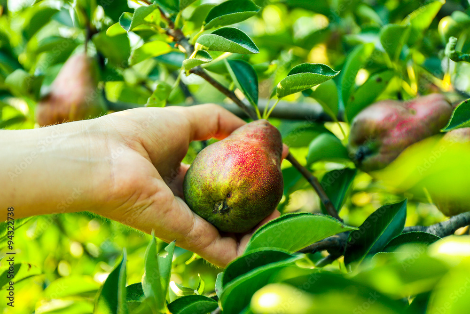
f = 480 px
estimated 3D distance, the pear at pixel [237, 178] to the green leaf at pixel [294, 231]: 7.1 cm
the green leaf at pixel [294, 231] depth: 27.1 cm
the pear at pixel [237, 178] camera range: 32.8 cm
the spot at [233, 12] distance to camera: 35.7 cm
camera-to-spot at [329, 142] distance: 40.2 cm
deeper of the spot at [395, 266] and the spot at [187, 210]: The spot at [187, 210]
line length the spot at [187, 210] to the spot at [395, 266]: 16.8 cm
